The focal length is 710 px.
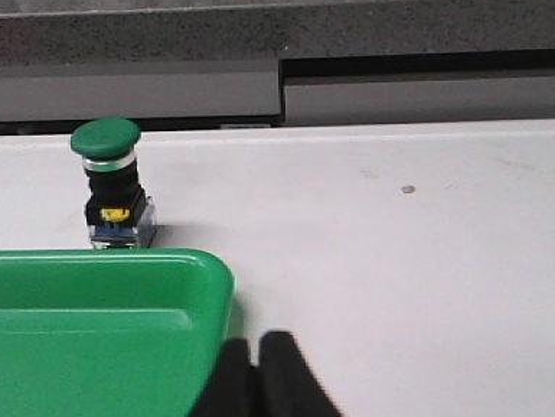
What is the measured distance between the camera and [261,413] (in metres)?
0.09

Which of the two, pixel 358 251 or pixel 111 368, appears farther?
pixel 358 251

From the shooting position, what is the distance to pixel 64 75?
534 millimetres

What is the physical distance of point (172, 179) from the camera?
0.49 metres

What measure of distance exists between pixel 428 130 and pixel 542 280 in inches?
6.89

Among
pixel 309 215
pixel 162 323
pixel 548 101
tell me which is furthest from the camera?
pixel 548 101

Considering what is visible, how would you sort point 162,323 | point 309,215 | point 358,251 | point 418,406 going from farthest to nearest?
point 309,215 → point 358,251 → point 162,323 → point 418,406

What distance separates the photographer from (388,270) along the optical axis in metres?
0.40

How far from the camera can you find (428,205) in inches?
17.51

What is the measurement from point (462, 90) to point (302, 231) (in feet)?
0.61

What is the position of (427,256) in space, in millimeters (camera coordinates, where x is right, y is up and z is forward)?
(84, -27, 404)

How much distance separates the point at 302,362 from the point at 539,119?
19.22 inches

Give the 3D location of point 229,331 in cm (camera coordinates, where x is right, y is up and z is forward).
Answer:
(-2.4, -6.2, 36.0)

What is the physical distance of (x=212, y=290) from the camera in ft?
1.16

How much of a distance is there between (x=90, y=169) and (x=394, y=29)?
23.3 centimetres

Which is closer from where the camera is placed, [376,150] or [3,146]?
[376,150]

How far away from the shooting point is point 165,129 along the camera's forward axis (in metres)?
0.56

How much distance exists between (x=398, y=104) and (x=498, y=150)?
8.3 cm

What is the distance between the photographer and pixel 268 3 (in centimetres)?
48.9

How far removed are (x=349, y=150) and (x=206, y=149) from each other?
0.10 m

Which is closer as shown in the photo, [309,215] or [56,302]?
[56,302]

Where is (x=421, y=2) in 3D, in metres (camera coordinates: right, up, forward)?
(0.096, 0.137, 0.477)

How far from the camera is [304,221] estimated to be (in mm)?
439
